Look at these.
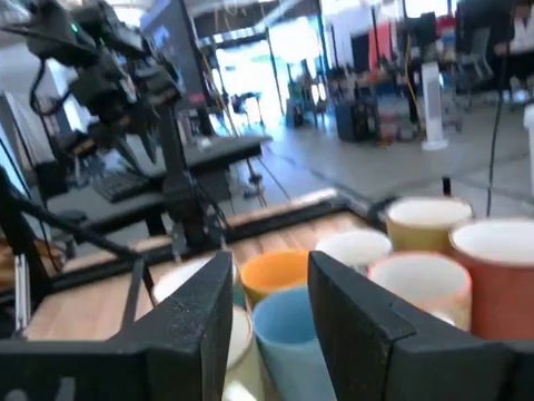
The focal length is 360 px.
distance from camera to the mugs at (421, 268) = 0.35 m
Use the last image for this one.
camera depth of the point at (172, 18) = 1.13 m
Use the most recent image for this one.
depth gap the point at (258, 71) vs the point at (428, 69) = 1.24 m
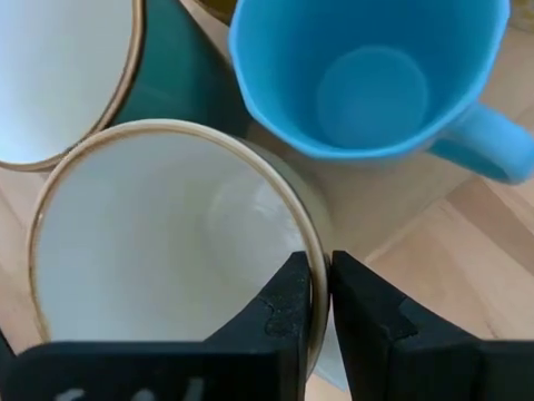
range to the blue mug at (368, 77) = 0.20 m
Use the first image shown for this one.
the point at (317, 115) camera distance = 5.62 m
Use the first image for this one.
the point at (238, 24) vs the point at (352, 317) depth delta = 5.19 m
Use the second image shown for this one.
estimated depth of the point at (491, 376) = 0.04 m
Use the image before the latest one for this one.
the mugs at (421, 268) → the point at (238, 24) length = 5.60 m
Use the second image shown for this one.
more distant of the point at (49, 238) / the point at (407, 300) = the point at (49, 238)
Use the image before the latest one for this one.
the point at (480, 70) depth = 5.05 m
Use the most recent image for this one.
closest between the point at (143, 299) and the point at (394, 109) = the point at (143, 299)
